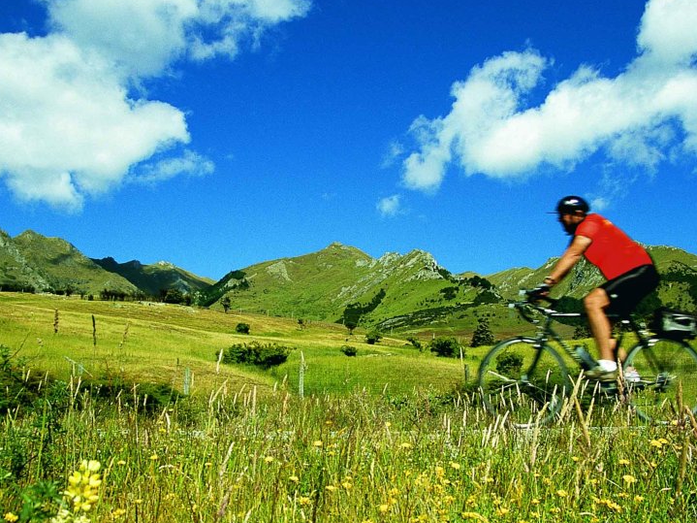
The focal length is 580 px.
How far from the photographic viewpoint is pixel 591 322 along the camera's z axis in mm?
7227

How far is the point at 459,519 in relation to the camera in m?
3.79

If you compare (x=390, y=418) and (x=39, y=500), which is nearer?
(x=39, y=500)

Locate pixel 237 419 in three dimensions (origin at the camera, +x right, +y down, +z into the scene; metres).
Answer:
(-1.22, 1.76, 6.51)

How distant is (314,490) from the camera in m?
4.85

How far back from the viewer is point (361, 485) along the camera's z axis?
461 cm

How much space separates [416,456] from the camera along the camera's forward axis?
5222 millimetres

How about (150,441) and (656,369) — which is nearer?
(150,441)

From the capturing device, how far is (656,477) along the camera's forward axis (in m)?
4.11

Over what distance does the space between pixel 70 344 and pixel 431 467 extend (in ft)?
114

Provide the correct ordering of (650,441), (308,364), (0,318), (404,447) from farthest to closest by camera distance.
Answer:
(0,318), (308,364), (404,447), (650,441)

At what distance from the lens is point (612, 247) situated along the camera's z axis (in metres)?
7.22

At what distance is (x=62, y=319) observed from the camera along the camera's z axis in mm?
65375

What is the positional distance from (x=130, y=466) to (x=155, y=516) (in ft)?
6.21

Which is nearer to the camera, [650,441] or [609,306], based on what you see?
[650,441]

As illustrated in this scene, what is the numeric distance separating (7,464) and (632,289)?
272 inches

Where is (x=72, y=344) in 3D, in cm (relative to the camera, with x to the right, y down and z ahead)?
(-1581, 487, 3487)

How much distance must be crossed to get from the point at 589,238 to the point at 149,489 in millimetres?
5717

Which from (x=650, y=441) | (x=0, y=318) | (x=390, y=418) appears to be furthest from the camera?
(x=0, y=318)

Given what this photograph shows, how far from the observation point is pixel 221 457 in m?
5.06

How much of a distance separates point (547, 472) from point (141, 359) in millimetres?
30443

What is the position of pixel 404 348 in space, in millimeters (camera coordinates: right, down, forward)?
(7541, 11608, 75692)

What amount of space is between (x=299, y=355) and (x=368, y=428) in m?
47.4
